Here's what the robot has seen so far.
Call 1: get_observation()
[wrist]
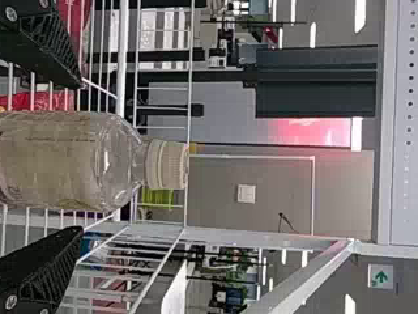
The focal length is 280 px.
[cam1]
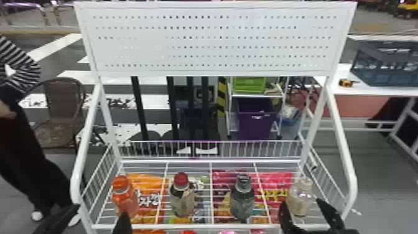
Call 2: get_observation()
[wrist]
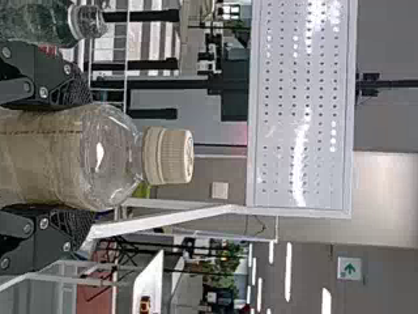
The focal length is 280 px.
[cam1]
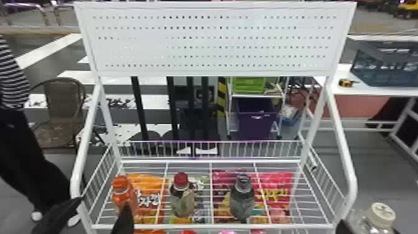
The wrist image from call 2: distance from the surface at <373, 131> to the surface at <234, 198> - 5.3 ft.
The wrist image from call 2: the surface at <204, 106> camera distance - 7.4 ft.
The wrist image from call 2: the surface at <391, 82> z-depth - 4.6 ft.
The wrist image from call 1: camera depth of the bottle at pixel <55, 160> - 0.5 ft.
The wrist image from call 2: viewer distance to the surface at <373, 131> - 9.2 ft.
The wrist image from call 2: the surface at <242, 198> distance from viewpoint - 7.1 ft.
